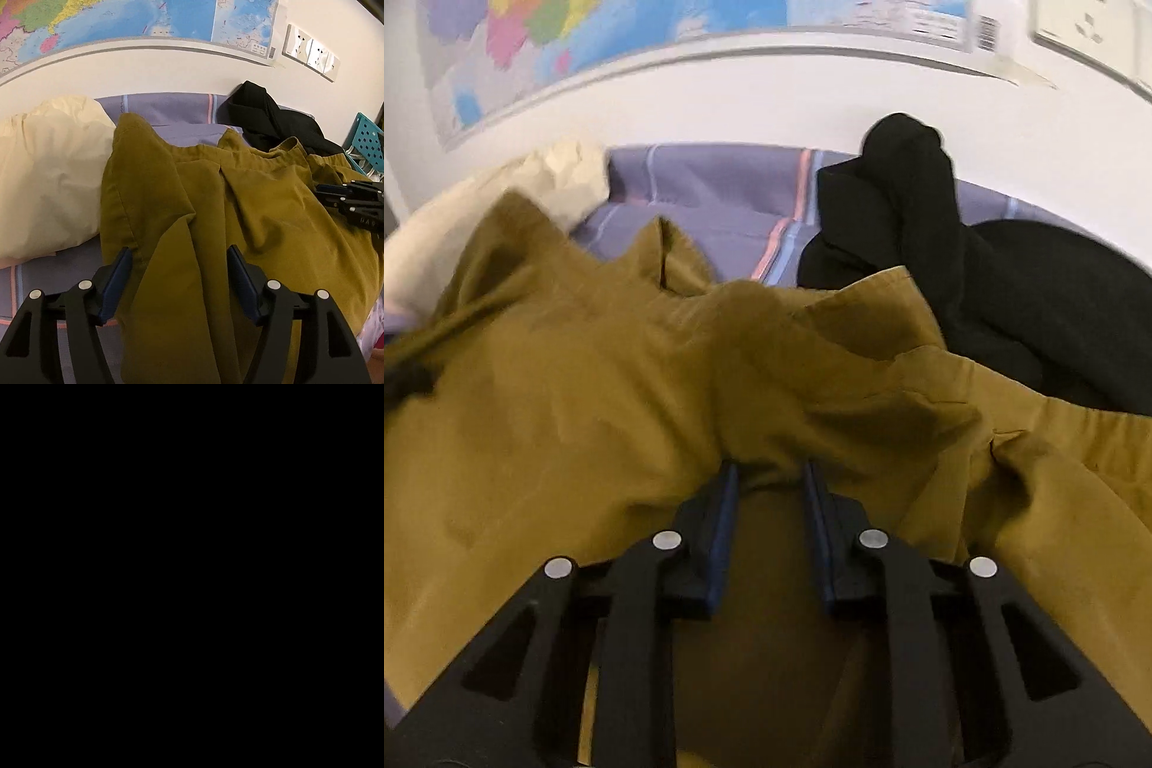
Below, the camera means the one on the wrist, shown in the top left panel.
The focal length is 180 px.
**Question:** What is the distance between the camera and the mustard-yellow shirt near (236,207)? In millimeters, please.
**Answer:** 158 mm

**Question:** From the camera's viewpoint, is the point at (125,216) closer in than the point at (144,343)?
**Answer:** no

**Question:** Quick one: the point at (98,56) nearer the lens than the point at (218,207)?
**Answer:** no

**Question:** I'm trying to tell which is farther from the camera, the point at (170,129) or the point at (298,223).
**Answer:** the point at (170,129)

**Question:** Depth estimate for the point at (274,167), please. In millimeters, please.
**Answer:** 204 mm

**Question:** Distance, the mustard-yellow shirt near (236,207) to the point at (218,207)? In millimeters, please.
**Answer:** 33 mm

